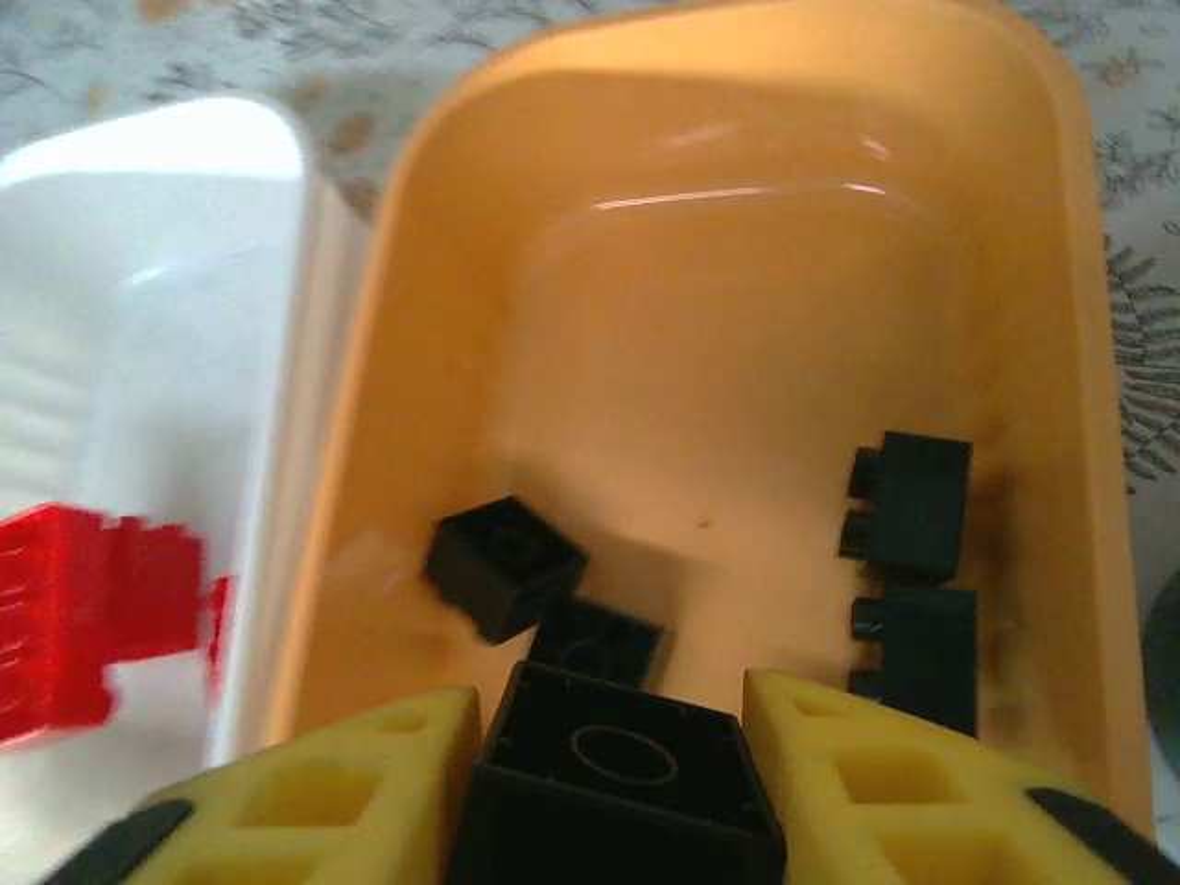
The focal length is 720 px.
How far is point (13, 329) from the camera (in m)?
0.27
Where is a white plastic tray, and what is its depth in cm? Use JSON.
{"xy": [181, 253], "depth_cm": 28.9}
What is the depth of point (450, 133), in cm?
19.8
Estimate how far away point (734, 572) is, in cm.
19.8
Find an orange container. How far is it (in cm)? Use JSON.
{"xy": [697, 247], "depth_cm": 22.8}
